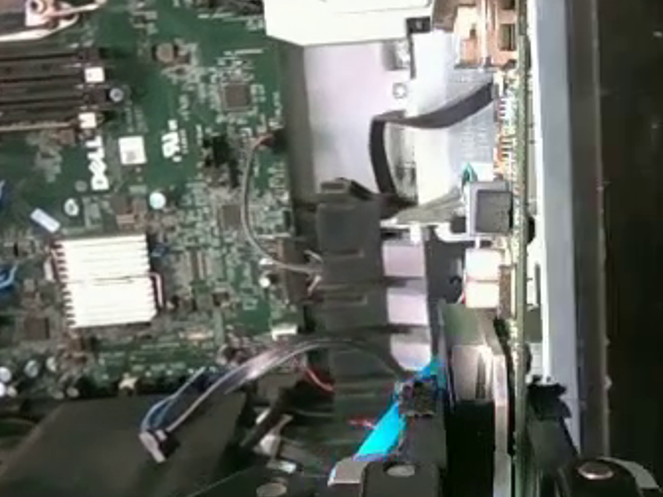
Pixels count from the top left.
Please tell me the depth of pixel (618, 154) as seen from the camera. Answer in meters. Around 0.227 m
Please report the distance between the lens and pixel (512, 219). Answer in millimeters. Around 139 mm
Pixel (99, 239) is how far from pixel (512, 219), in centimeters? Around 29.6 cm
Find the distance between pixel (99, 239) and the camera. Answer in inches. Around 15.6 in
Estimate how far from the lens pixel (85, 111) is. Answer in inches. Around 15.1 in
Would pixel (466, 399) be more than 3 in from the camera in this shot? Yes
